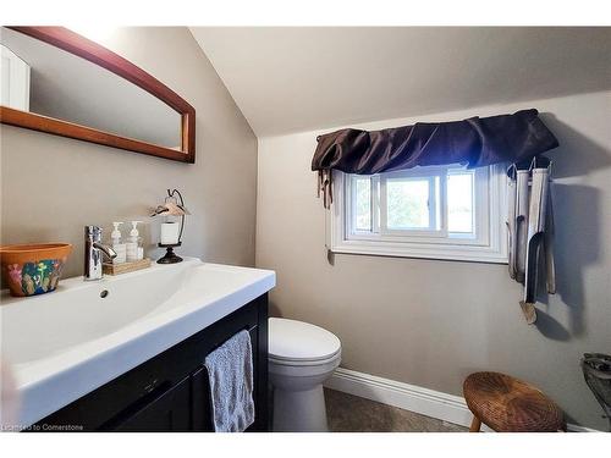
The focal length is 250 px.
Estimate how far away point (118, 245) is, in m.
0.894
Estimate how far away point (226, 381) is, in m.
0.710
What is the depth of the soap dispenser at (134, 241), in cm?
94.2
